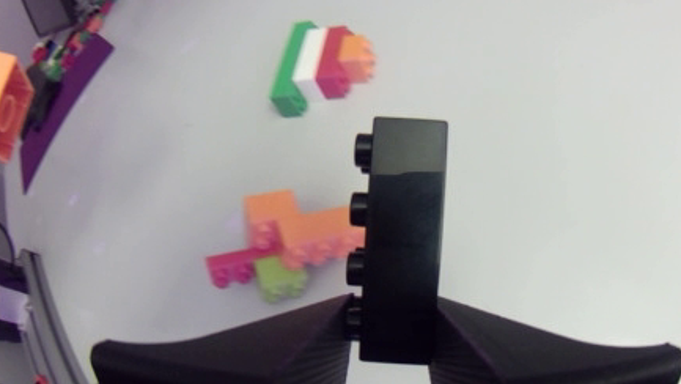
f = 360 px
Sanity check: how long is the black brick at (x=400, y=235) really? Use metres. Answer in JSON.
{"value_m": 0.075}
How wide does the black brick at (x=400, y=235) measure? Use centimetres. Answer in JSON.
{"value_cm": 2.2}
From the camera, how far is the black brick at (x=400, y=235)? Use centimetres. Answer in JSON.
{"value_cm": 10.3}
